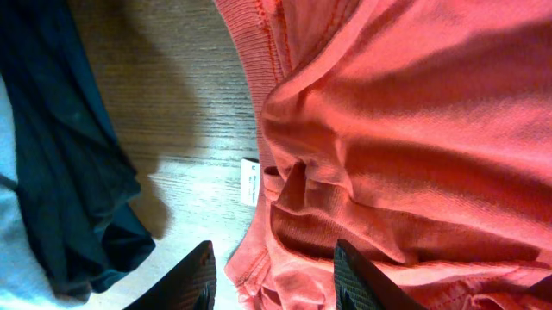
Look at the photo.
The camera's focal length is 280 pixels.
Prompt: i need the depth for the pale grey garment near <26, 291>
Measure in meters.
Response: 0.125 m

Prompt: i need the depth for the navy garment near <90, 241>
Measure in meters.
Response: 0.146 m

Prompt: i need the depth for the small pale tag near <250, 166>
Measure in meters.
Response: 0.156 m

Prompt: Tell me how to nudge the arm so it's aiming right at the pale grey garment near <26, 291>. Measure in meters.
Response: left by 0.112 m, down by 0.038 m

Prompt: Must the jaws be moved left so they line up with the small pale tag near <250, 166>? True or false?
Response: true

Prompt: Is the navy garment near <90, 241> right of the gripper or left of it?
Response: left

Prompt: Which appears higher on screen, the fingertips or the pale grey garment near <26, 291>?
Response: the fingertips

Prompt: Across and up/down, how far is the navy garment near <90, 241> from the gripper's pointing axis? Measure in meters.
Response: left by 0.097 m, down by 0.033 m

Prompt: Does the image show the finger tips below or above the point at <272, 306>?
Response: above

